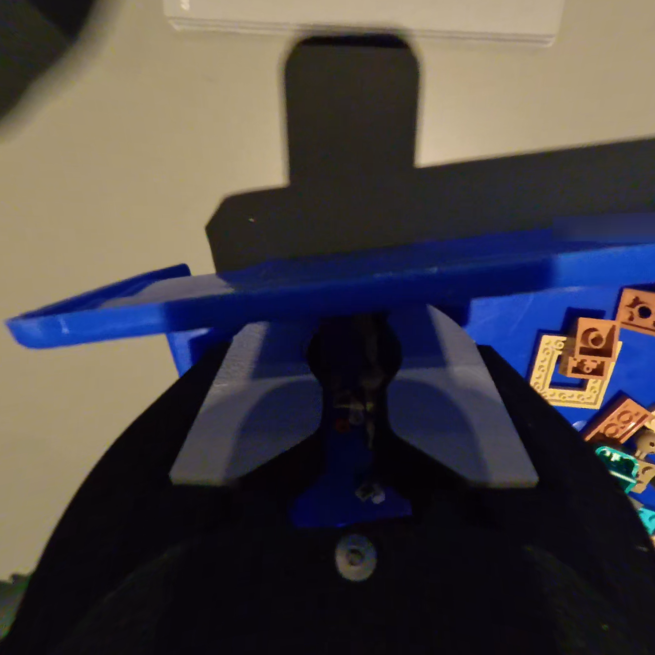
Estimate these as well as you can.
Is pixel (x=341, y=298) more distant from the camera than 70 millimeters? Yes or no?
no
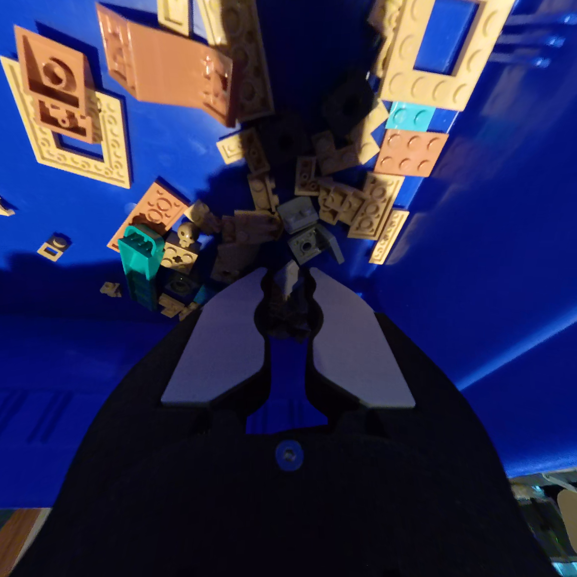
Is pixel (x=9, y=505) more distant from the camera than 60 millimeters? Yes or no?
yes
